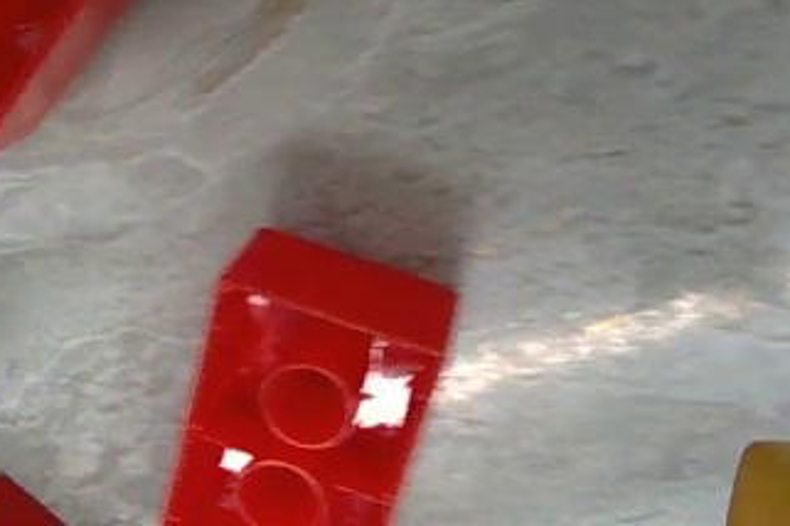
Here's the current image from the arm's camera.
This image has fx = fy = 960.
The side-to-side move that centers the gripper on the red brick at (299, 490) is 0.4 centimeters to the left.
Along the tool axis, the red brick at (299, 490) sits beyond the tool tip by 3.1 centimeters.
